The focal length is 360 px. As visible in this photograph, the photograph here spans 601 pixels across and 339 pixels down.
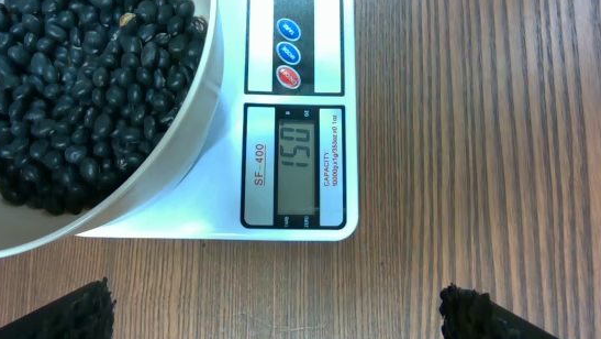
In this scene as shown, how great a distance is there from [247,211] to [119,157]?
6.7 centimetres

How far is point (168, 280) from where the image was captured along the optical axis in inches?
8.02

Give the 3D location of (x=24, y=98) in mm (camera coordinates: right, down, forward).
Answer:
(-132, -34, 165)

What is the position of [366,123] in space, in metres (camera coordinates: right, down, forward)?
(0.039, -0.027, 0.214)

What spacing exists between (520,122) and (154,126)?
201 millimetres

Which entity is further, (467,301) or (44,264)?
(44,264)

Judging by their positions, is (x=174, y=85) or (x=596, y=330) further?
(x=596, y=330)

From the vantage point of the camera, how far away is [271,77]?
0.20m

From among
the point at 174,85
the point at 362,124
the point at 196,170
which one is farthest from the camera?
the point at 362,124

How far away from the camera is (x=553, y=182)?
0.672 ft

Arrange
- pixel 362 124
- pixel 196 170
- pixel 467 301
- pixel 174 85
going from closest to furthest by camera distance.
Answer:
pixel 467 301 < pixel 174 85 < pixel 196 170 < pixel 362 124

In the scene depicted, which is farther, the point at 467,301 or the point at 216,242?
the point at 216,242

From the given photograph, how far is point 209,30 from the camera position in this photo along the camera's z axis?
0.376ft

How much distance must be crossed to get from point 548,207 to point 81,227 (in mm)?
228

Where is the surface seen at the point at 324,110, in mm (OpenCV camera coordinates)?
(13, -32, 199)

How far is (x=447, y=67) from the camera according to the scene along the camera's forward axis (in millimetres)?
218

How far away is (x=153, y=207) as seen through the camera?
188 mm

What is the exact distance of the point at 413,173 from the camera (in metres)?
0.21

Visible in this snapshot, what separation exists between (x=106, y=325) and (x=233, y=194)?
0.338 feet

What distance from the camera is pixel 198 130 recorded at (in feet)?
0.45

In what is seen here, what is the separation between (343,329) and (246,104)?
0.14m

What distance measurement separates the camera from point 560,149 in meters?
0.21

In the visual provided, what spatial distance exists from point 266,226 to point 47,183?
0.11 m
